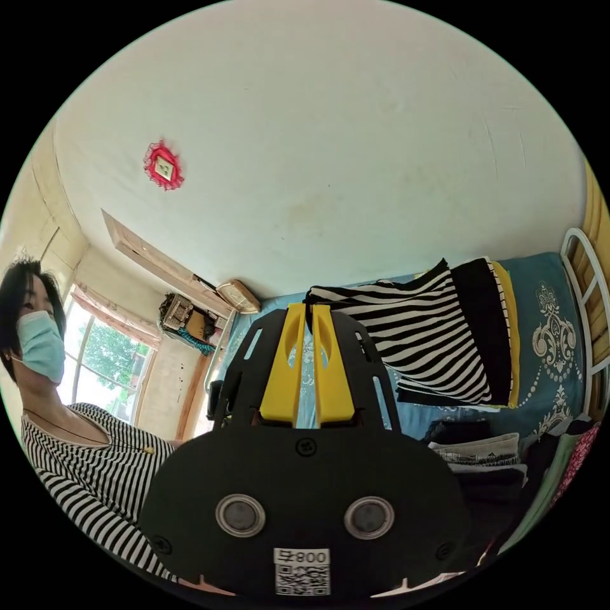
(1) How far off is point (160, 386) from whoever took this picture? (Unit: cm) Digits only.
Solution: 208.4
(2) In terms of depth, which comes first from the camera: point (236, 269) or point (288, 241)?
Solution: point (288, 241)
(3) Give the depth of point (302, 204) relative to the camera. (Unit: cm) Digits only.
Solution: 48.5
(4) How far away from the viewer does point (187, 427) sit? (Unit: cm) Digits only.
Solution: 222.3
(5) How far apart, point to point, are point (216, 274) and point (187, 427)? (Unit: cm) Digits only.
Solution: 293.4
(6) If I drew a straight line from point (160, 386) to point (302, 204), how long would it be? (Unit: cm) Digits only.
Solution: 320.6
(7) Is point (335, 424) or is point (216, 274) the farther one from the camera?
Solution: point (216, 274)
